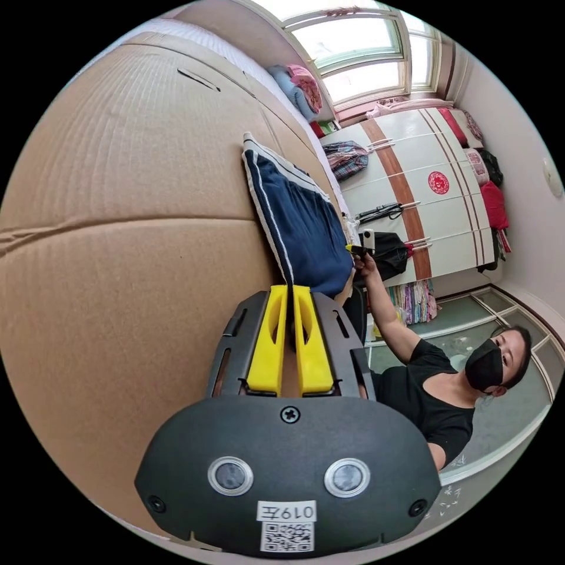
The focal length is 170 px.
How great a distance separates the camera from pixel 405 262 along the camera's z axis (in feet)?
6.204

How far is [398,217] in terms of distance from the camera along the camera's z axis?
1.864 m

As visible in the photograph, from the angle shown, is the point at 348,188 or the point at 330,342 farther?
the point at 348,188

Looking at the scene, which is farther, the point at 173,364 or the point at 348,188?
the point at 348,188

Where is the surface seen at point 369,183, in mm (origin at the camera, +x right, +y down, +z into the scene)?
(1195, -1467, 1919)

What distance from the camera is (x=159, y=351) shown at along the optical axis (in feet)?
0.258

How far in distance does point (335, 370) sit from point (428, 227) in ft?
8.740

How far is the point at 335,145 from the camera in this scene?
1.834 metres

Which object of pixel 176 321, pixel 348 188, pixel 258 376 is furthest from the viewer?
pixel 348 188

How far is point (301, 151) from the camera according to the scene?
58.2cm

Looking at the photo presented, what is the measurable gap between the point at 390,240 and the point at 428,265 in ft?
2.256

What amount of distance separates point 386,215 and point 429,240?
70.9cm

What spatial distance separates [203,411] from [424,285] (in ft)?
9.266

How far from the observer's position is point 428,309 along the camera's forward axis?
6.422ft

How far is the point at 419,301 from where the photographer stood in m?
2.002

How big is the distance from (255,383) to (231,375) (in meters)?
0.011

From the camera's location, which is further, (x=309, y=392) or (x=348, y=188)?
(x=348, y=188)

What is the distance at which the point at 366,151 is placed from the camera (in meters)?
1.749

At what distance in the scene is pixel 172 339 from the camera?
8.8 cm

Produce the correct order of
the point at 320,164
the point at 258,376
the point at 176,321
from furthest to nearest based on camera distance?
the point at 320,164
the point at 176,321
the point at 258,376

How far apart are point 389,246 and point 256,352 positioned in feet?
7.770

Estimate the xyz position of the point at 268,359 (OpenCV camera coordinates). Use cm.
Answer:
(-0.8, 3.4, 7.2)

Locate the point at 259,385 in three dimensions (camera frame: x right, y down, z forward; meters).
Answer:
(-0.011, 0.042, 0.062)
